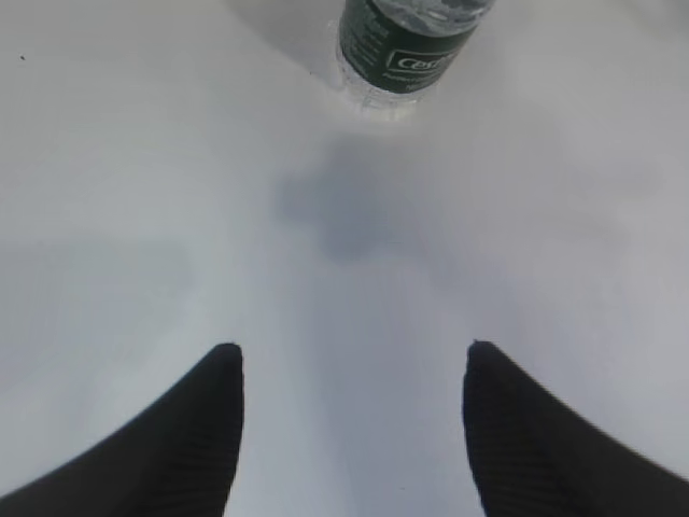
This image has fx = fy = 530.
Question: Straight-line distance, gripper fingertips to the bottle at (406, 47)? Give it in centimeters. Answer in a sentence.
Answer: The bottle at (406, 47) lies roughly 12.9 centimeters from the fingertips.

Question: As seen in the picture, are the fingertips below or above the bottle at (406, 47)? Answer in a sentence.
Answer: The fingertips appear below the bottle at (406, 47) in the picture.

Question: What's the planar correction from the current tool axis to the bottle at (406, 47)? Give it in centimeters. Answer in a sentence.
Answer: Aligning the claw with the bottle at (406, 47) in the gripper frame takes 2.0 centimeters to the right and 6.9 centimeters up.

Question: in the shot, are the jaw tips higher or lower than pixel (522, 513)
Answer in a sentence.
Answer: In the shot, the jaw tips appear higher than pixel (522, 513).

